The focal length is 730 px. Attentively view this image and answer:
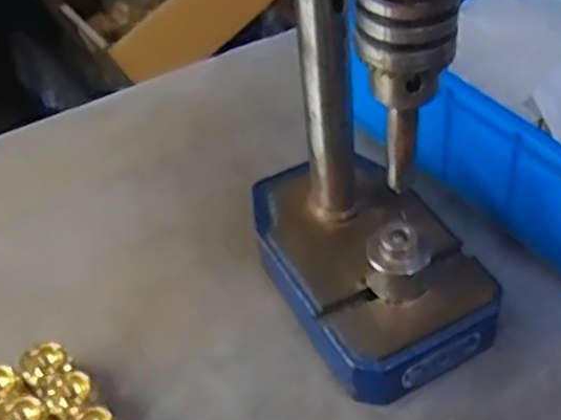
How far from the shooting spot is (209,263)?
58.5 centimetres

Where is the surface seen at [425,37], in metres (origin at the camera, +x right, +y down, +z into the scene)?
(0.068, -0.078, 0.346)

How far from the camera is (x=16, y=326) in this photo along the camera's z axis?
0.559 meters

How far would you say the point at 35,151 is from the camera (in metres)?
0.684

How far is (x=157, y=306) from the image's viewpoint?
22.13 inches

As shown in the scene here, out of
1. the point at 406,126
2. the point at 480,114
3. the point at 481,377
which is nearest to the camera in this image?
the point at 406,126

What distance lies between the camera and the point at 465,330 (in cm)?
46.7

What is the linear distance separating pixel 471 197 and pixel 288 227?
0.520ft

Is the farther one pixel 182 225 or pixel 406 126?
pixel 182 225

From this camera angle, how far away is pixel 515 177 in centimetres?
53.5

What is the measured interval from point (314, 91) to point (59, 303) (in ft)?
0.822

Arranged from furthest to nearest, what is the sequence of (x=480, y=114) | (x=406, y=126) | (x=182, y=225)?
(x=182, y=225)
(x=480, y=114)
(x=406, y=126)

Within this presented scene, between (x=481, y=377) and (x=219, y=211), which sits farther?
(x=219, y=211)

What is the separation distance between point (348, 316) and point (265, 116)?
0.270 metres

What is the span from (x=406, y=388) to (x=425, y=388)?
0.57 inches

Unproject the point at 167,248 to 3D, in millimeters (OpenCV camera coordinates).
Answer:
(-86, 33, 598)

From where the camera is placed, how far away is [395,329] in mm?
466

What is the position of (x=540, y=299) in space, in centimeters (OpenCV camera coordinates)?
(19.6, 6.6, 52.5)

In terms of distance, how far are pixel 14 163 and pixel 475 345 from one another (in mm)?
418

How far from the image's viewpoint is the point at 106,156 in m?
0.675

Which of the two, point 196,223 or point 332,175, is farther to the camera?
point 196,223

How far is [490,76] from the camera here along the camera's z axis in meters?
0.629

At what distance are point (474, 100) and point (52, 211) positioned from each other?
345mm
